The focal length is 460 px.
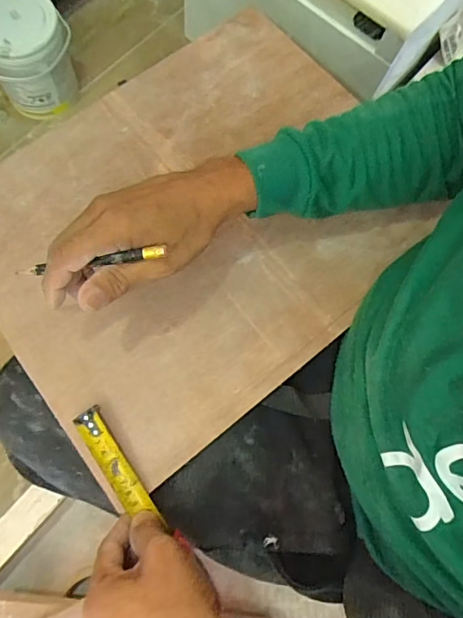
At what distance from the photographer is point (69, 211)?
0.460 m

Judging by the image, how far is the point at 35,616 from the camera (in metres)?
0.455

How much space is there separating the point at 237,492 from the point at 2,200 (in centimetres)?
37.2

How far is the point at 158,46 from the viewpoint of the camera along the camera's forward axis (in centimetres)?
113.1

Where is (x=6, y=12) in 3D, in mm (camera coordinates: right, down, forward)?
(-455, -600, 862)

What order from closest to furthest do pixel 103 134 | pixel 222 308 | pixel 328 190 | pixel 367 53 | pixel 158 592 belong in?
pixel 158 592, pixel 328 190, pixel 222 308, pixel 103 134, pixel 367 53

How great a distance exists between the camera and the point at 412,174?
402mm

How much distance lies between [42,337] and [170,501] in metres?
0.189

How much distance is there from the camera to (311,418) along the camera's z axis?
1.415 feet

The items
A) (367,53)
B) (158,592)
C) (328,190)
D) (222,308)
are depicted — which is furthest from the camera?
(367,53)

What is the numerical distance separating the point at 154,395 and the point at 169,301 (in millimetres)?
89

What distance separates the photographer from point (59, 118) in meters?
1.050

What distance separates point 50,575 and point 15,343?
283 mm

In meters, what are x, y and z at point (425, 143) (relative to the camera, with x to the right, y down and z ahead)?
(0.160, -0.138, 0.380)

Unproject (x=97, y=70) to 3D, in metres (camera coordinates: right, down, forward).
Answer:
(-0.351, -0.623, 1.136)

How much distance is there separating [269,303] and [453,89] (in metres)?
0.237

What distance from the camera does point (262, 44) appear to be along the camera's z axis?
52.3 cm

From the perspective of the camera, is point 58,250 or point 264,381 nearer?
point 58,250

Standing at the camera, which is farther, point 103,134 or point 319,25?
point 319,25

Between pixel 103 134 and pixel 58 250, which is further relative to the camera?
pixel 103 134

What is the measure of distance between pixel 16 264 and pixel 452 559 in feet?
1.429

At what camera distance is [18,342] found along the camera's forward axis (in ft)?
1.393

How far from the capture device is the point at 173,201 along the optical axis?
0.349 meters
